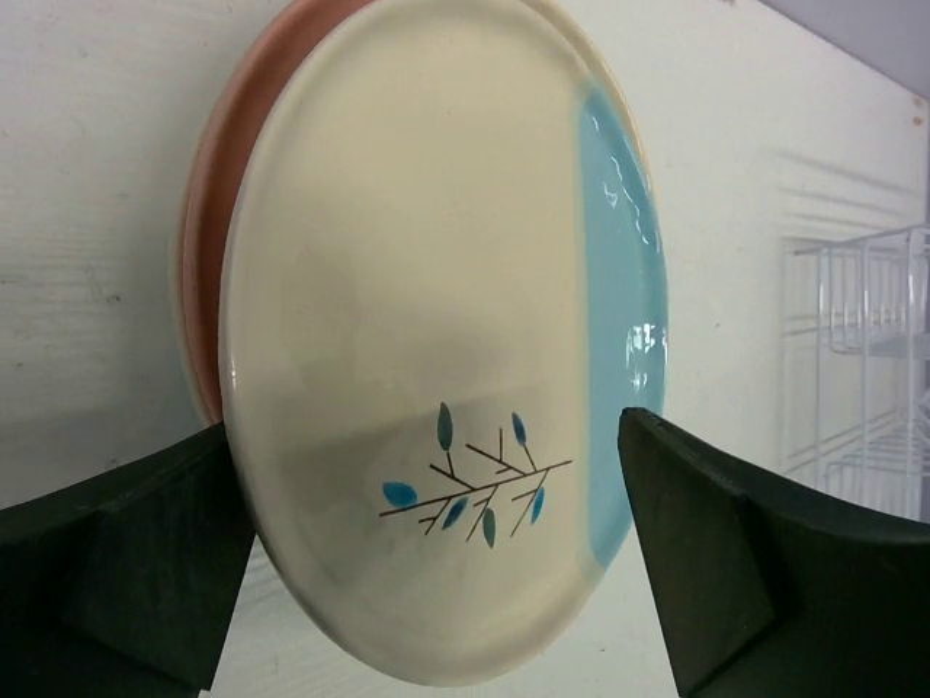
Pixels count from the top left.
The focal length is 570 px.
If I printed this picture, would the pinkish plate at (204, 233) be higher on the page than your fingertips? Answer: Yes.
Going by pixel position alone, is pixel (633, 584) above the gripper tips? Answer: No.
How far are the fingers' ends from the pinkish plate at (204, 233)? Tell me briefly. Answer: The gap is 75 mm.
